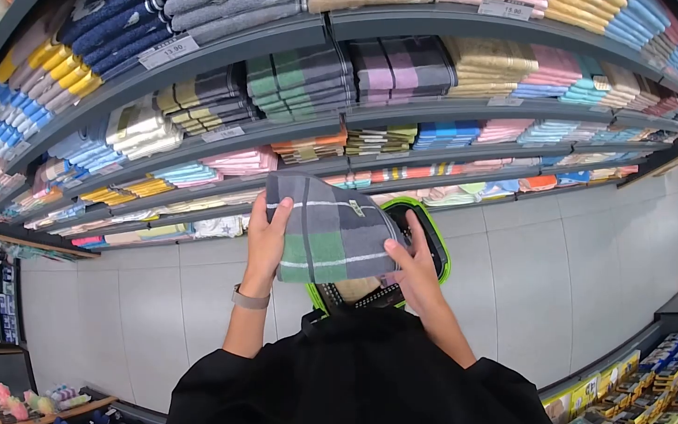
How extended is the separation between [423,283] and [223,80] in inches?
18.61

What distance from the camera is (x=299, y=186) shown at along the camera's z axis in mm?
412

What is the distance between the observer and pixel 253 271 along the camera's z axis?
38.4cm

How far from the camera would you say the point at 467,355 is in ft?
1.192

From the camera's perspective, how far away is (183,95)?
454 millimetres

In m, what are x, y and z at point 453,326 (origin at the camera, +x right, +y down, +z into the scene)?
(0.167, 0.164, 0.367)

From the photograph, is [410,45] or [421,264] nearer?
[421,264]

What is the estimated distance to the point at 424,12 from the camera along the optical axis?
0.319m

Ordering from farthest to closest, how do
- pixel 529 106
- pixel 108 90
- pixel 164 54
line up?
pixel 529 106 > pixel 108 90 > pixel 164 54

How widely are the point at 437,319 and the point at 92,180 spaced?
974 millimetres

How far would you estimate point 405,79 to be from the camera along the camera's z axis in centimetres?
50.5

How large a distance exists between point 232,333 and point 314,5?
48.4 cm

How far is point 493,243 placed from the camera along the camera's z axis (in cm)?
143.6

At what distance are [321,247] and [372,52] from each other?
1.326 ft

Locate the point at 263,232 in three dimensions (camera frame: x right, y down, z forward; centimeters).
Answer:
(-10.6, 2.9, 39.0)

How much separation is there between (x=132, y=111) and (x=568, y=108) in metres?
1.163

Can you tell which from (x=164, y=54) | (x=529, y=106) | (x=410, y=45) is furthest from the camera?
(x=529, y=106)

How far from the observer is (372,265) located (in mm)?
387

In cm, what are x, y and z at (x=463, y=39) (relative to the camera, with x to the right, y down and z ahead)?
(24.4, -33.0, 43.7)

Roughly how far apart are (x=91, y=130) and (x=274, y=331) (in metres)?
1.262

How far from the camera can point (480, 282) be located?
1.406 m

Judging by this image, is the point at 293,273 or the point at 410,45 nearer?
the point at 293,273

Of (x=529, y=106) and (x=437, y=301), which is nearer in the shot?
(x=437, y=301)
